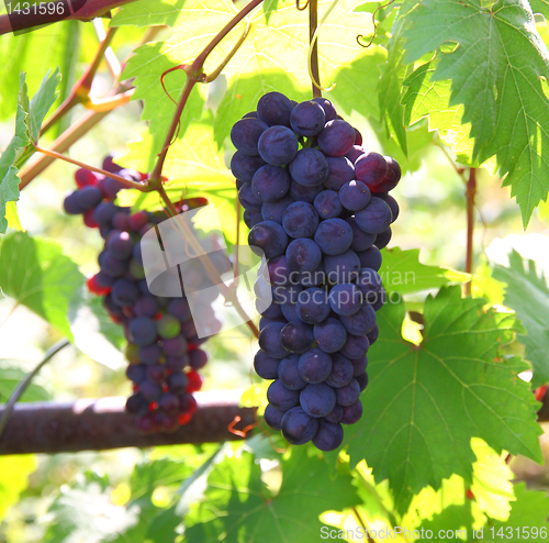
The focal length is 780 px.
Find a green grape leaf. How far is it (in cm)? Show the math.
Position in the image: (443, 397)
Edges: (390, 485), (493, 311)
Size in the image = sqrt((493 - 390)**2 + (485 - 311)**2) = 202 px
Physical size ~ 11.1 cm
Depth = focal length * physical size / size in the image = 780 * 11.1 / 202 = 42.9 cm
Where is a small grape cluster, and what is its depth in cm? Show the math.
Position in the image: (313, 257)
Edges: (306, 102), (323, 449)
Size in the image = sqrt((323 - 306)**2 + (449 - 102)**2) = 347 px
Physical size ~ 14.3 cm
Depth = focal length * physical size / size in the image = 780 * 14.3 / 347 = 32.1 cm
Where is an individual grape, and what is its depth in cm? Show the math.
Position in the image: (309, 167)
Edges: (298, 152), (321, 184)
Size in the image = sqrt((321 - 298)**2 + (184 - 152)**2) = 39 px
Physical size ~ 1.6 cm
Depth = focal length * physical size / size in the image = 780 * 1.6 / 39 = 32.0 cm
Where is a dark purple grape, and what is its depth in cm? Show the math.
Position in the image: (278, 145)
Edges: (258, 148), (298, 142)
Size in the image = sqrt((298 - 258)**2 + (148 - 142)**2) = 40 px
Physical size ~ 1.6 cm
Depth = focal length * physical size / size in the image = 780 * 1.6 / 40 = 31.2 cm
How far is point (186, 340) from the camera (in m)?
0.486
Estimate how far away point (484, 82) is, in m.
0.333
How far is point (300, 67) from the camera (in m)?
0.418
